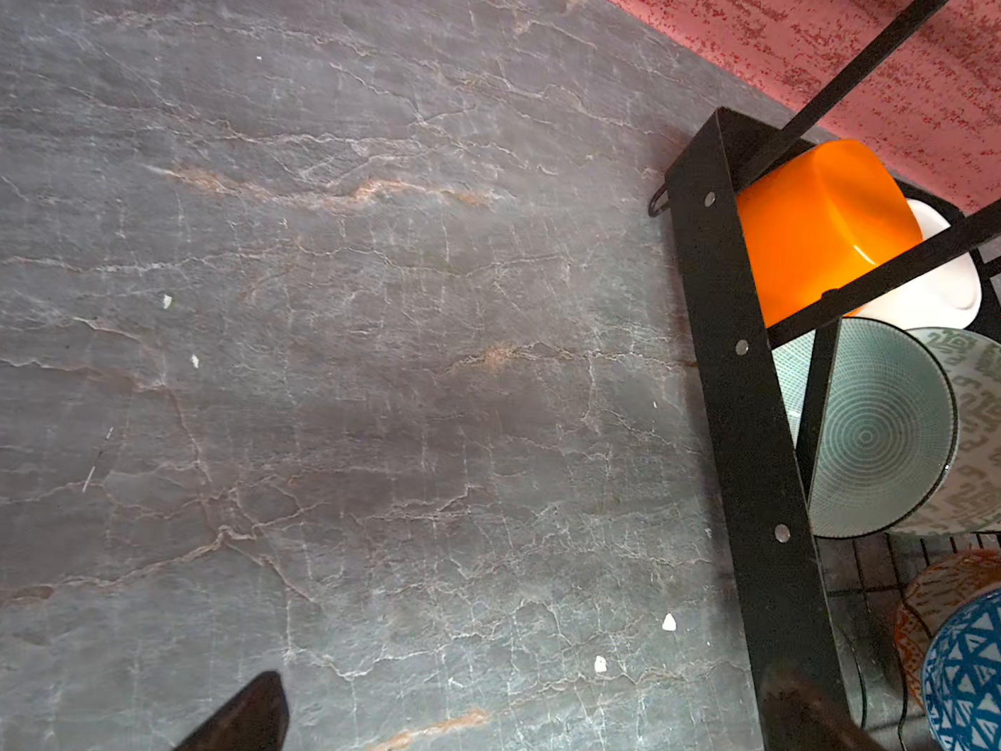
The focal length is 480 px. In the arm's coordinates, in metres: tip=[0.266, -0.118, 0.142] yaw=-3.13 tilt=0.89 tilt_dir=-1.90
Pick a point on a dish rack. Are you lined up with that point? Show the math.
Dish rack: at (734, 340)
Going straight down, the gripper lands at: (402, 652)
Gap right in the image: about 0.164 m
Gap up in the image: about 0.148 m
Image right, in the arm's axes = (cos(yaw), sin(yaw)) = (cos(-3.13), sin(-3.13)) = (-1.000, -0.012)
Image up, in the arm's axes = (-sin(yaw), cos(yaw)) = (0.012, -1.000)
Move = gap right * image right + gap up * image up = 0.164 * (-1.000, -0.012) + 0.148 * (0.012, -1.000) = (-0.162, -0.150) m
New position = tip + move = (0.266, -0.118) + (-0.162, -0.150) = (0.104, -0.268) m
Distance to move = sqrt((-0.162)^2 + (-0.150)^2) = 0.221 m
Lined up (within 0.02 m)? 0.221 >= 0.02, so no
